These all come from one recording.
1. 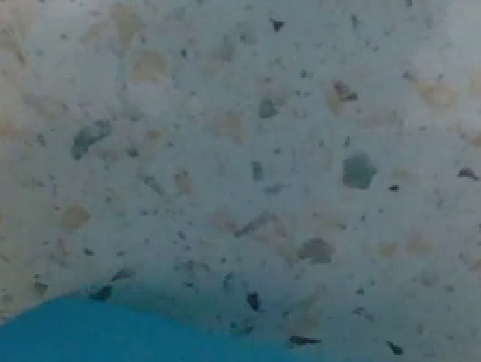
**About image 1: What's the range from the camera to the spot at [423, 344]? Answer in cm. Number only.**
8.4

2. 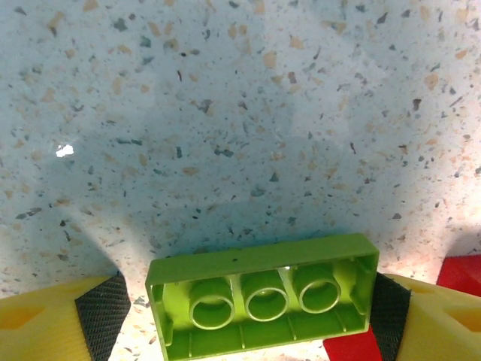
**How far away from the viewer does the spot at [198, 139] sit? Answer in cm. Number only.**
7.6

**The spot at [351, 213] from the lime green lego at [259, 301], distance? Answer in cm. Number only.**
3.9

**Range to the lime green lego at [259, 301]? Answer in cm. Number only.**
8.9

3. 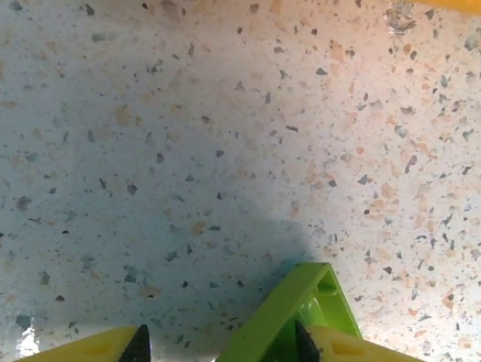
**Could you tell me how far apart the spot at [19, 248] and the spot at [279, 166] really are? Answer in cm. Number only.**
6.4

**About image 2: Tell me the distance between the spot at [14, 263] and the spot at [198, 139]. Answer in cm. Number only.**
6.5

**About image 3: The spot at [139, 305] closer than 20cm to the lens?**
yes

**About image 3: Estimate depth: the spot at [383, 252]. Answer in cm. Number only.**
11.8

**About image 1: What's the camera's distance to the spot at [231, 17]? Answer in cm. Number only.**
7.5

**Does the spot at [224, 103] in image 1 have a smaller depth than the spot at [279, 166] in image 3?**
yes

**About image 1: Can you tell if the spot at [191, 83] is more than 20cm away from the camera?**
no

